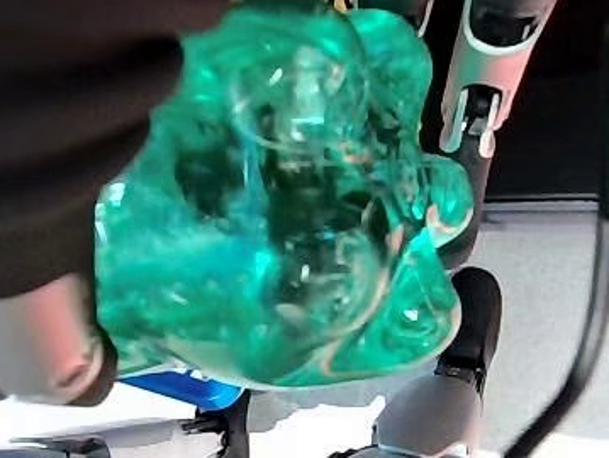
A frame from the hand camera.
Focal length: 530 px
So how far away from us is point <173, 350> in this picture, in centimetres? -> 10.8
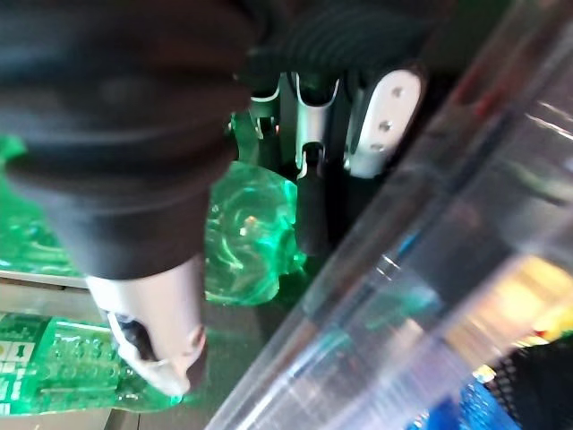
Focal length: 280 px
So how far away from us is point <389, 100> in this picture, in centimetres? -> 8.7
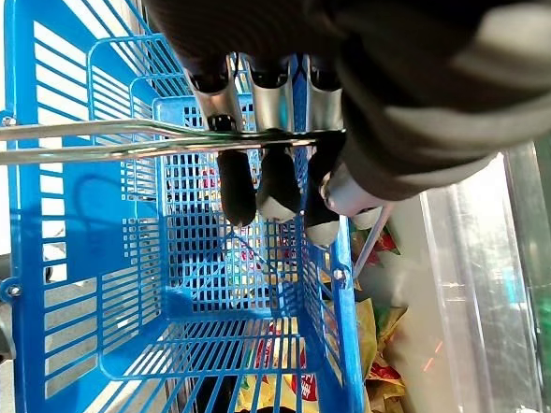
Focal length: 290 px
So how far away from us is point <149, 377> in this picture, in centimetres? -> 28.0
